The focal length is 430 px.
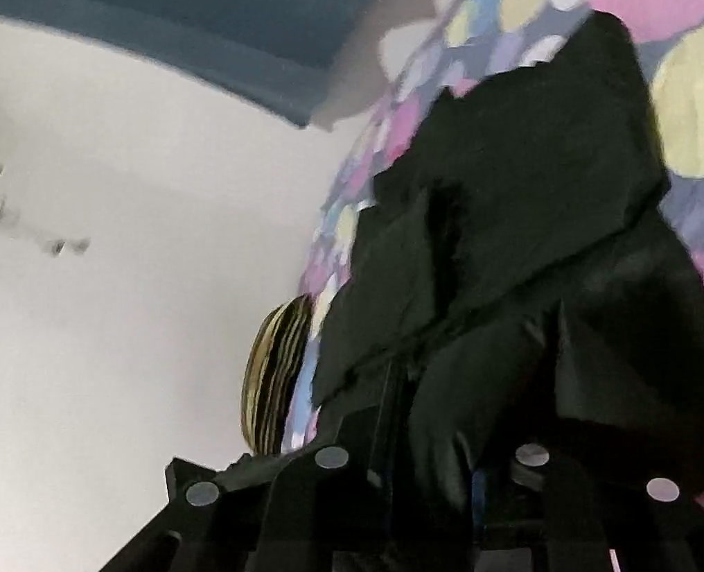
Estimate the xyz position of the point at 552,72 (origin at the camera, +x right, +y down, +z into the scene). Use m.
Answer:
(0.129, -0.144, 0.235)

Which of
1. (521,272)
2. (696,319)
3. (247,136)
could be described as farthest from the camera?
(247,136)

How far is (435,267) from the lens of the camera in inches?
11.42

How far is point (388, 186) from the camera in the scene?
1.678 feet

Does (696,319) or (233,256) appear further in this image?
(233,256)

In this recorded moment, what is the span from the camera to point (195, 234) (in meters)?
1.300

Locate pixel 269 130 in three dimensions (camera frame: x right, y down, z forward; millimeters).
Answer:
(-233, -410, 1078)

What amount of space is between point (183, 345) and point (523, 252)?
1188mm

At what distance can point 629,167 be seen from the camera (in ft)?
0.522

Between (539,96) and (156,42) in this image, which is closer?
(539,96)

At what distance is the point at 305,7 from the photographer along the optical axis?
68.0 centimetres

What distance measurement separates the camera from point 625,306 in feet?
0.508

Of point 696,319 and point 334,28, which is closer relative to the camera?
point 696,319

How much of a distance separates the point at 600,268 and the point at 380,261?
222mm

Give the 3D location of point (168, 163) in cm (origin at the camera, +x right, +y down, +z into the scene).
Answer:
(-60.5, -37.9, 123.8)

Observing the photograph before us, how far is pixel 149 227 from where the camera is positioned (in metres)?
1.254

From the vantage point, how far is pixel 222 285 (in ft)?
4.294

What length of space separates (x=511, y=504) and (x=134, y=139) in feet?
4.559

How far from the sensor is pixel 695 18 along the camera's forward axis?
0.442 ft

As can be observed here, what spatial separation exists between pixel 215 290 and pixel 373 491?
1.292 metres

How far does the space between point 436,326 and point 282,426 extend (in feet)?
2.314

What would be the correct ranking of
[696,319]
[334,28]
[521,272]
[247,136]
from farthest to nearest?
[247,136] → [334,28] → [521,272] → [696,319]

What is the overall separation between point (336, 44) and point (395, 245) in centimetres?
59.6
